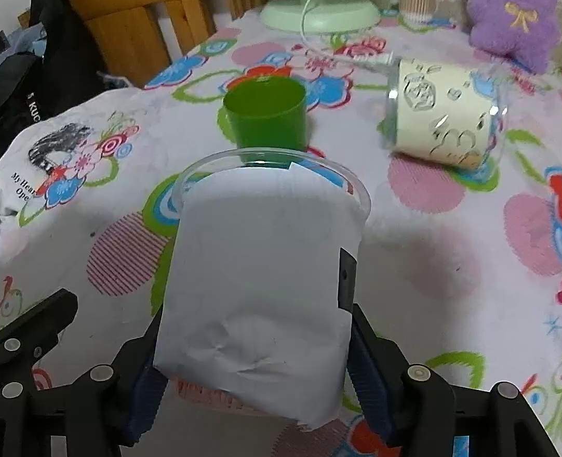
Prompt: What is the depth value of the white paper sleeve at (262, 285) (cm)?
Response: The camera is 8.3 cm from the white paper sleeve at (262, 285).

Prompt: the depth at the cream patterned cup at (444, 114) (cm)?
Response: It's roughly 15.6 cm from the lens.

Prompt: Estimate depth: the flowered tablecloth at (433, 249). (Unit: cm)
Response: I'd estimate 16.5 cm.

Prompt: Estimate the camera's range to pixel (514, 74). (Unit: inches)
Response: The camera is 10.9 in from pixel (514, 74).

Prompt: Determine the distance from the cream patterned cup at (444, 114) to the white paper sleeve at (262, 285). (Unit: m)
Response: 0.145 m or so.

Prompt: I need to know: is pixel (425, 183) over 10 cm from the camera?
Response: Yes

